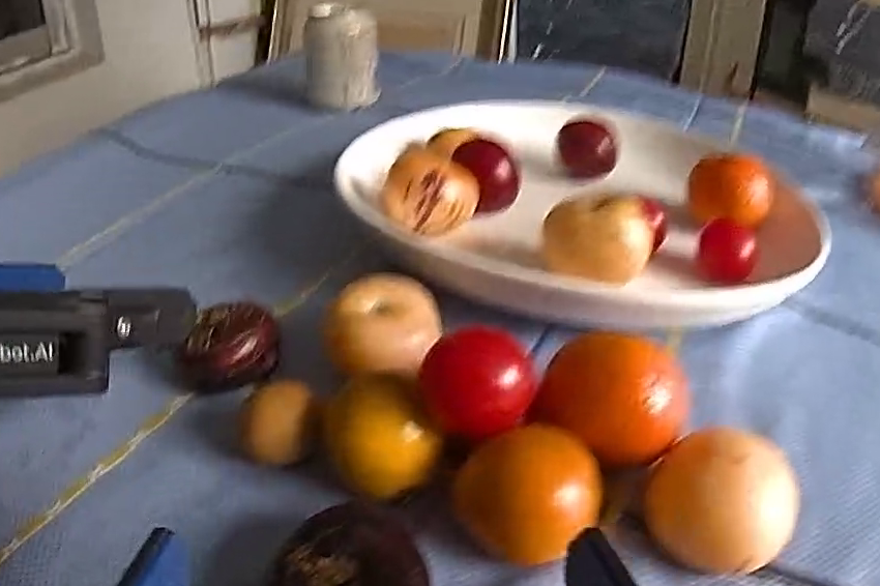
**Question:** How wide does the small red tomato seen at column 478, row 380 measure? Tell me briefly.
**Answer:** Roughly 3.1 centimeters.

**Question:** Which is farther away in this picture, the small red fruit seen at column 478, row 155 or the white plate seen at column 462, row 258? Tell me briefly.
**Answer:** I'd go with the small red fruit.

